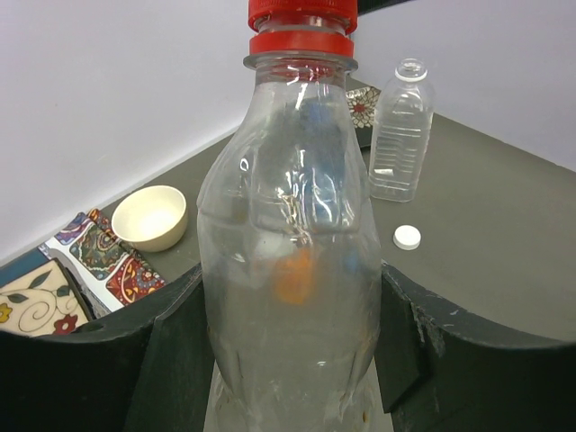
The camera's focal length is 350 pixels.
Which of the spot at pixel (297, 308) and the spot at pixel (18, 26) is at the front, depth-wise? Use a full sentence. Looking at the spot at pixel (297, 308) and the spot at pixel (18, 26), the camera sits closer to the spot at pixel (297, 308).
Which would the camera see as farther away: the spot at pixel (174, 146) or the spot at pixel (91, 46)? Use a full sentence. Measured from the camera, the farther of the spot at pixel (174, 146) and the spot at pixel (91, 46) is the spot at pixel (174, 146).
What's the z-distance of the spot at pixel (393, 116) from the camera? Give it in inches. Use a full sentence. The distance from the camera to the spot at pixel (393, 116) comes out to 19.3 inches.
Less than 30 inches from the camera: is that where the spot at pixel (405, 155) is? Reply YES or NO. YES.
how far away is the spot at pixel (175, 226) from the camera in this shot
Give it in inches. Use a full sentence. The camera sees the spot at pixel (175, 226) at a depth of 20.8 inches.
